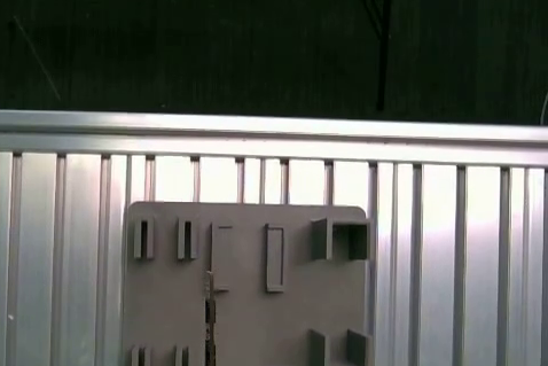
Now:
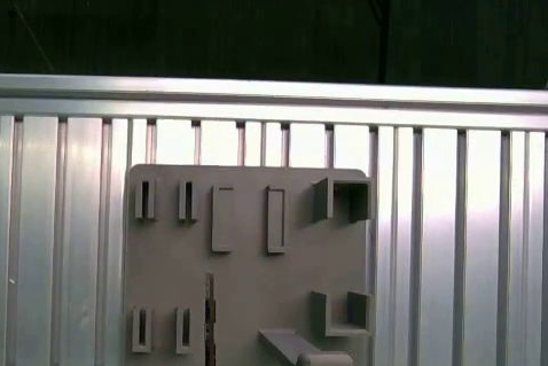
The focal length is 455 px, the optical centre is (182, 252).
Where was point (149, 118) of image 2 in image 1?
[148, 154]
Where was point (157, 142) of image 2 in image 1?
[156, 178]
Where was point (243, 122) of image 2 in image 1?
[242, 158]
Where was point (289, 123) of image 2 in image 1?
[288, 159]
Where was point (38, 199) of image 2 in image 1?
[37, 236]
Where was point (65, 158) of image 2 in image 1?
[64, 195]
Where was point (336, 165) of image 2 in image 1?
[335, 202]
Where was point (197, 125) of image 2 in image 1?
[196, 161]
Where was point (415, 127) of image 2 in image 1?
[415, 163]
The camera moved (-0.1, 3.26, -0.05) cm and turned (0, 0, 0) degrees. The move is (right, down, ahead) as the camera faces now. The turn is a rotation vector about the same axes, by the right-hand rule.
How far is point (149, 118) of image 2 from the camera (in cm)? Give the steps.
In image 1: (148, 154)
Lens distortion: small
With the camera's turn undone = (148, 154) rotated by (0, 0, 0) degrees = (148, 154)
Parallax in y = 154 − 118 = 36 px
Pixels from centre = 154 − 252 = -98 px
Depth = (focal length × move down − pixels from centre × move ahead) ÷ parallax = (455 × 3.26 − (-98) × (-0.05)) ÷ 36 = (1483.3 − 4.9) ÷ 36 = 1478.4 ÷ 36 = 41.1 cm
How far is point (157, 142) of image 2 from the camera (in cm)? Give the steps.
In image 1: (156, 178)
Lens distortion: small
With the camera's turn undone = (156, 178) rotated by (0, 0, 0) degrees = (156, 178)
Parallax in y = 178 − 142 = 36 px
Pixels from centre = 178 − 252 = -74 px
Depth = (focal length × move down − pixels from centre × move ahead) ÷ parallax = (455 × 3.26 − (-74) × (-0.05)) ÷ 36 = (1483.3 − 3.7) ÷ 36 = 1479.6 ÷ 36 = 41.1 cm
